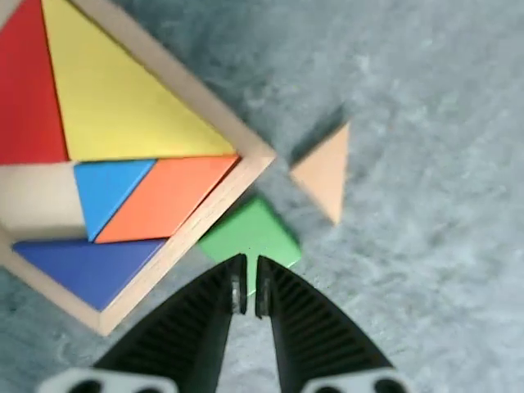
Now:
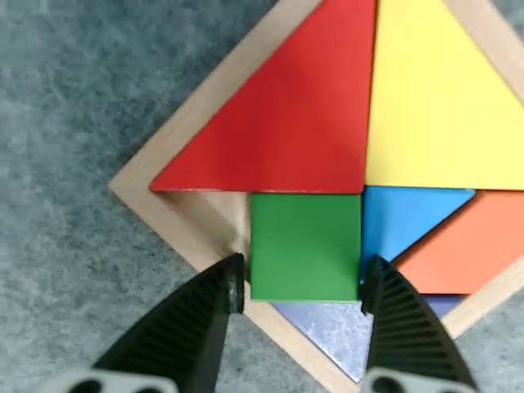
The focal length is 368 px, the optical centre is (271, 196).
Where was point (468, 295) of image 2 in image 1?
[168, 237]
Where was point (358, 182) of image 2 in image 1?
[61, 154]
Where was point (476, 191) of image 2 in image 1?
[155, 160]
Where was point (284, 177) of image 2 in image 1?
[4, 152]
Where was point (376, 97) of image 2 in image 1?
[62, 89]
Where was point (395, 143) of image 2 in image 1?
[84, 124]
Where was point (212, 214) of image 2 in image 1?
out of view
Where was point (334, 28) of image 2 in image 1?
[20, 38]
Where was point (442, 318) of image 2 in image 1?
[152, 257]
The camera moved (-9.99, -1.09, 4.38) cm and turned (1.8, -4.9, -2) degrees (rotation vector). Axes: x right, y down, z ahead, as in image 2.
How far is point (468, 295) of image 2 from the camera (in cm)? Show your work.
Same point in image 1: (168, 237)
Lens distortion: small
Without the rotation = (168, 237) rotated by (-1.8, 4.9, 2) degrees = (199, 245)
Disparity in x = 199 - 468 = -269 px
Pixels from centre = 199 - 271 = -72 px
Depth = (focal length · move right - pixels from centre · move ahead) / disparity = (368 · (-9.99) - (-72) · 4.38) / (-269) = (-3676.32 - (-315.36)) / (-269) = -3360.96 / (-269) = 12.5 cm
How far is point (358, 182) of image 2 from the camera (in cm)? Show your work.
Same point in image 1: (61, 154)
Lens distortion: small
Without the rotation = (61, 154) rotated by (-1.8, 4.9, 2) degrees = (103, 161)
Disparity in x = 103 - 358 = -255 px
Pixels from centre = 103 - 271 = -168 px
Depth = (focal length · move right - pixels from centre · move ahead) / disparity = (368 · (-9.99) - (-168) · 4.38) / (-255) = (-3676.32 - (-735.84)) / (-255) = -2940.48 / (-255) = 11.5 cm
